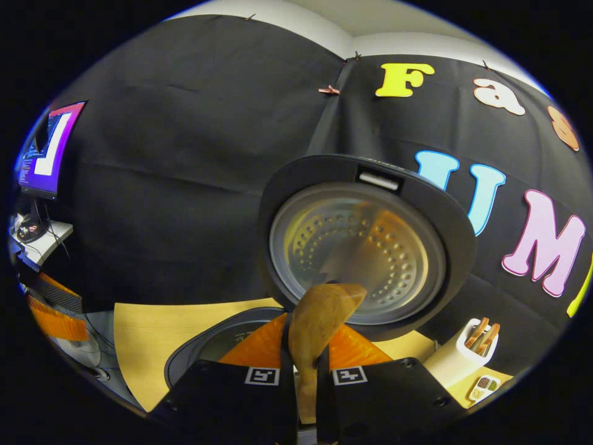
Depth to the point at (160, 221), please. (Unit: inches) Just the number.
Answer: 30.3
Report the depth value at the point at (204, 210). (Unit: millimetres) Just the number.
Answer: 918
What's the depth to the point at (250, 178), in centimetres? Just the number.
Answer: 101.8
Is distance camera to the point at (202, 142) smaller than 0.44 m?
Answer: Nope
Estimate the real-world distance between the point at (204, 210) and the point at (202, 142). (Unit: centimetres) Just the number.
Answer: 38.1
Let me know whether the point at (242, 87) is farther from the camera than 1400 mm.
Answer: Nope
